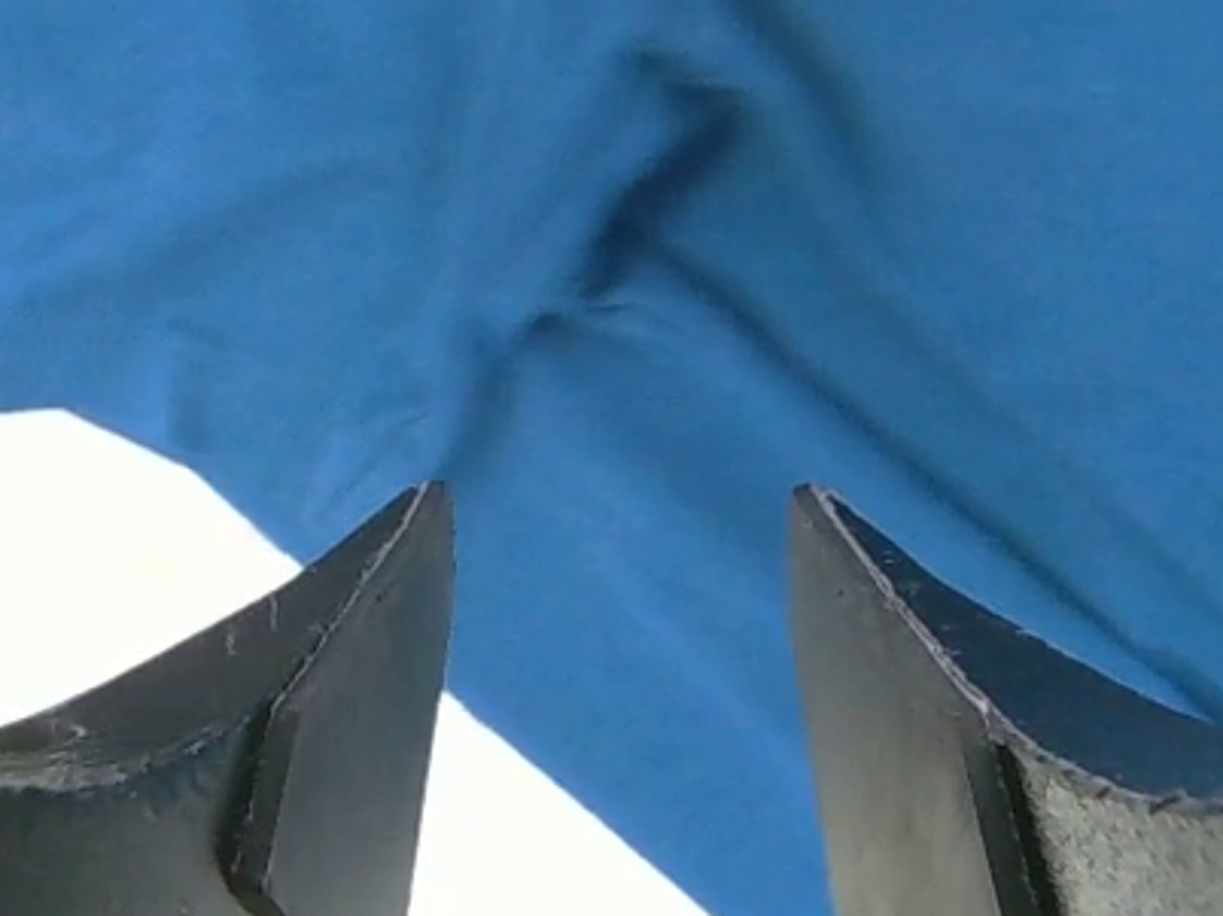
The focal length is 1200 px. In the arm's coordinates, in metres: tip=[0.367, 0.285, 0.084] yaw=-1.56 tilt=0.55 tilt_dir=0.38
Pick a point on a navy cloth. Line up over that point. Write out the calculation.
Navy cloth: pixel (625, 74)
Going straight down, the gripper lands at: (703, 334)
Offset right in the picture ≈ -0.012 m
Offset up in the picture ≈ 0.046 m
Picture right, in the arm's axes = (cos(yaw), sin(yaw)) = (cos(-1.56), sin(-1.56)) = (0.011, -1.000)
Picture up, in the arm's axes = (-sin(yaw), cos(yaw)) = (1.000, 0.011)
Move = offset right × picture right + offset up × picture up = -0.012 × (0.011, -1.000) + 0.046 × (1.000, 0.011) = (0.046, 0.013) m
New position = tip + move = (0.367, 0.285) + (0.046, 0.013) = (0.413, 0.298) m
Length of the move = √(0.046² + 0.013²) = 0.048 m
Lined up to begin with (within 0.02 m)? 0.048 ≥ 0.02, so no
